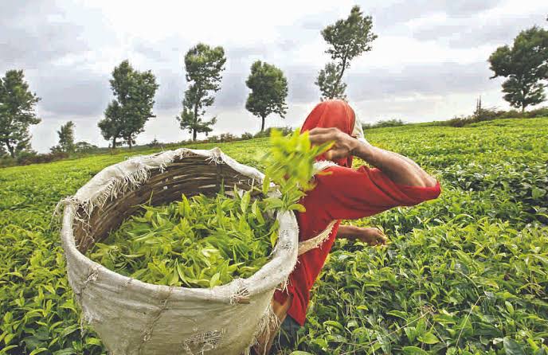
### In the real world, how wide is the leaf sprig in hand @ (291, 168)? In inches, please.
4.0 inches.

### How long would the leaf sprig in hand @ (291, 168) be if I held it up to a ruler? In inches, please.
6.6 inches.

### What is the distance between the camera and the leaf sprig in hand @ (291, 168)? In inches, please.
31.8 inches.

